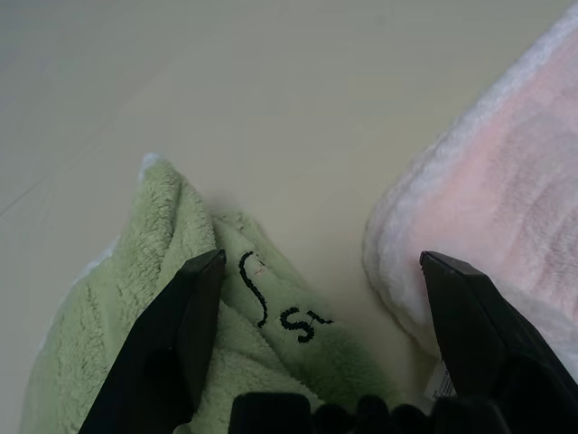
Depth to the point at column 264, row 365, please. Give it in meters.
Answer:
I'd say 0.114 meters.
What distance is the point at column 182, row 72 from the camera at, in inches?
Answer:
It's roughly 11.3 inches from the lens.
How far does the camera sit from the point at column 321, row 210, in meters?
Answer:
Somewhere near 0.181 meters.
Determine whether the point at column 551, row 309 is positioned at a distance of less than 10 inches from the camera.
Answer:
yep
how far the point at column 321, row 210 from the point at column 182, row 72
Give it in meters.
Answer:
Roughly 0.187 meters.
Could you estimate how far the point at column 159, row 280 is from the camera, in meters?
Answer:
The camera is 0.126 meters from the point at column 159, row 280.
